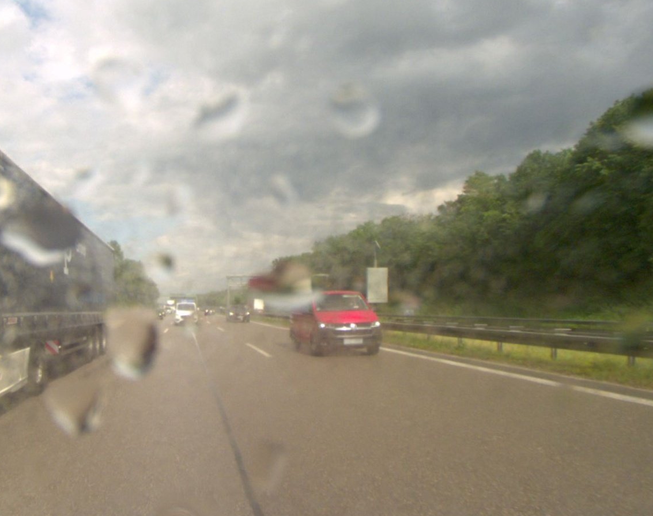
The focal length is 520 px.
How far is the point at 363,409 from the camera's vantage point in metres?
8.59

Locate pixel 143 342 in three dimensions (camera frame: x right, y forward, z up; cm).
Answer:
(-865, 2307, -391)

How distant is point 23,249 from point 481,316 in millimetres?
58127

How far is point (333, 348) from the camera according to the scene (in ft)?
54.8

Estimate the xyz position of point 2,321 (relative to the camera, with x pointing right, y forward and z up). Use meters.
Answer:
(-4.67, 6.58, -0.88)

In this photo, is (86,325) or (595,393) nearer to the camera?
(595,393)

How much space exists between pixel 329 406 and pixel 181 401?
8.40 feet

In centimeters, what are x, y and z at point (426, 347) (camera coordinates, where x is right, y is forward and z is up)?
(287, 1825, -297)

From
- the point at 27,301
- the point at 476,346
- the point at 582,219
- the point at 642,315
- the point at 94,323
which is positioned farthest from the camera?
the point at 582,219

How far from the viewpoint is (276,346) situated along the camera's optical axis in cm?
2048

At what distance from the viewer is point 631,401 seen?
9997 millimetres

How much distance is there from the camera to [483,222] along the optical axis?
257ft

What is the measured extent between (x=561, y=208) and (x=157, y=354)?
59.4 metres

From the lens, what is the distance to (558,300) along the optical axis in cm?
5644

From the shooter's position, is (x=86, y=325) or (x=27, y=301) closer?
(x=27, y=301)

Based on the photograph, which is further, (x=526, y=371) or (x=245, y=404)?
(x=526, y=371)

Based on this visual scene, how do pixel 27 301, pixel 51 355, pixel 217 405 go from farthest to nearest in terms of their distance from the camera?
pixel 51 355, pixel 217 405, pixel 27 301

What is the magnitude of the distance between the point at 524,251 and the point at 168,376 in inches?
2254

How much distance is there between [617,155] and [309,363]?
1720 inches

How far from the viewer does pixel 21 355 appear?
25.5ft

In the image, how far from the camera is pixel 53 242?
9.90 metres

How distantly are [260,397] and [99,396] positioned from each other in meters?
3.39

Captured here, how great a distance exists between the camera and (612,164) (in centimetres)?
5034
